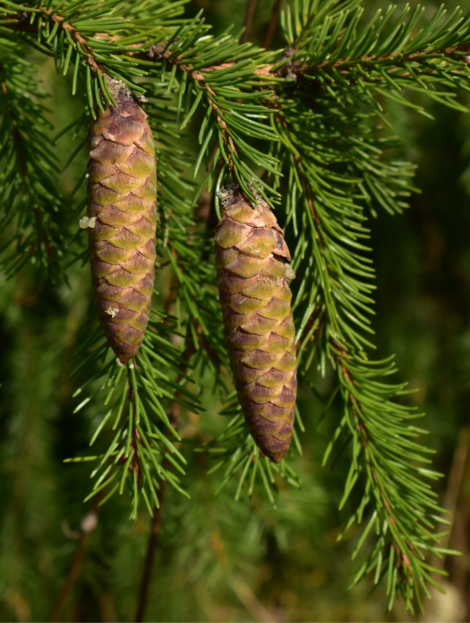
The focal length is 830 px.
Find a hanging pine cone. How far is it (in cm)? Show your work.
Pixel: (258, 318)
Endpoints: (237, 185), (276, 462)
Size in pixels = √((276 − 237)² + (462 − 185)²) = 280 px
Actual size ≈ 9.8 cm
Distance from the camera = focal length × actual size / size in pixels = 830 × 9.8 / 280 = 29.1 cm
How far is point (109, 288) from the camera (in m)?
0.286
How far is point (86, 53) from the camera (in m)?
0.299
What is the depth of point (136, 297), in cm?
28.8
